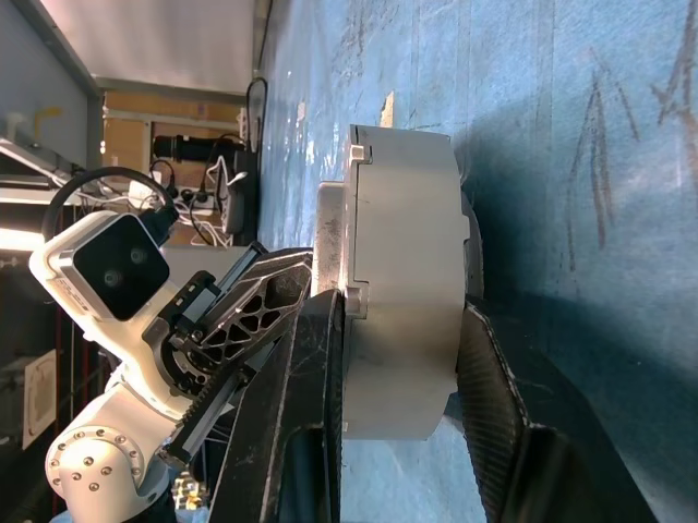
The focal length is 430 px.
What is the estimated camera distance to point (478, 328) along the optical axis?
0.078m

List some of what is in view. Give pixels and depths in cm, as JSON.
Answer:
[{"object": "grey motor housing", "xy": [404, 272], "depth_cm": 8.7}]

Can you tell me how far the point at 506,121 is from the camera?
0.116 meters

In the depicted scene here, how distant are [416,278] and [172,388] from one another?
16.9 centimetres

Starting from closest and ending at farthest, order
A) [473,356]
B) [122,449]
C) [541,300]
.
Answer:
[473,356]
[541,300]
[122,449]

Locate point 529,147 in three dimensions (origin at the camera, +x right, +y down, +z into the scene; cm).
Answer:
(4.6, -2.9, 10.7)

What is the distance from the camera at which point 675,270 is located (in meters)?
0.072

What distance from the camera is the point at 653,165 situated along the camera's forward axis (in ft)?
0.253

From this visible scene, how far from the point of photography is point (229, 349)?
0.169m

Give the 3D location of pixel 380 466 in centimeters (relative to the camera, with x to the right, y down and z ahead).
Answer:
(1.6, 9.0, 19.0)

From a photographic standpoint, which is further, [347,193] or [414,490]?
[414,490]

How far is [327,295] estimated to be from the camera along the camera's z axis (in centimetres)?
9.0

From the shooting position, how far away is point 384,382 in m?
0.093

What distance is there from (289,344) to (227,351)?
0.104 meters

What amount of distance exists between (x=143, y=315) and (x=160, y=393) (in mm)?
45

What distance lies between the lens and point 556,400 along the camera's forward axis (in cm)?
6.4

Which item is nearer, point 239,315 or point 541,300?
point 541,300

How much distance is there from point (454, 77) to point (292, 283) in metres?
0.089
